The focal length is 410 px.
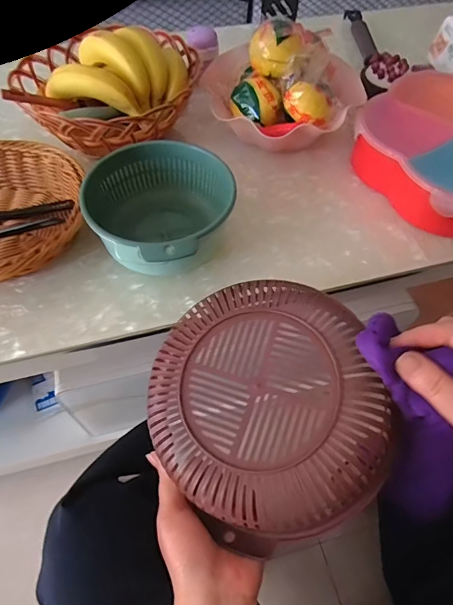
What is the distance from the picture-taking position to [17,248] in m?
0.47

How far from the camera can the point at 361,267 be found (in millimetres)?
483

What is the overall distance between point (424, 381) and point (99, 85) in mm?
473

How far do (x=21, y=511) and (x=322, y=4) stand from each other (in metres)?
1.82

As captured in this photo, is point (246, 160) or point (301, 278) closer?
point (301, 278)

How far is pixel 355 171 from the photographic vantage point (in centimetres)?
57.2

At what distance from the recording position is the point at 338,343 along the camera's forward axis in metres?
0.29

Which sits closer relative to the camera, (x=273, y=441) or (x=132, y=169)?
(x=273, y=441)

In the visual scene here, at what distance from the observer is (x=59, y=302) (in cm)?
44.4

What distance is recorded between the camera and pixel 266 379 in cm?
29.4

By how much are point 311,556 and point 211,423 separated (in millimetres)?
576

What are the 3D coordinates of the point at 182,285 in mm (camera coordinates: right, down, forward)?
(-50, -19, 464)

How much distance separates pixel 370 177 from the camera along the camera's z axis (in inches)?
21.53

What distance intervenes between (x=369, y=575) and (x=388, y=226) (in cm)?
56.5

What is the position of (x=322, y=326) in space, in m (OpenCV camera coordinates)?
(0.069, 0.017, 0.293)

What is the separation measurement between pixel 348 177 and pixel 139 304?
344mm

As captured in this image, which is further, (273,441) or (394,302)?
(394,302)

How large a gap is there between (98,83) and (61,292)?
0.833 ft

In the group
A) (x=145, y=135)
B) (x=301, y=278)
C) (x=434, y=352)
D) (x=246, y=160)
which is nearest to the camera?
(x=434, y=352)

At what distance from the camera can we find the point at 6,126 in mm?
616

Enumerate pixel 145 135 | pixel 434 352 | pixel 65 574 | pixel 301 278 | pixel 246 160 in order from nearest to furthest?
1. pixel 434 352
2. pixel 65 574
3. pixel 301 278
4. pixel 145 135
5. pixel 246 160

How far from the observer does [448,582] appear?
17.50 inches

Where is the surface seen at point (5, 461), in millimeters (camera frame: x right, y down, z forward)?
(-398, 287, 734)
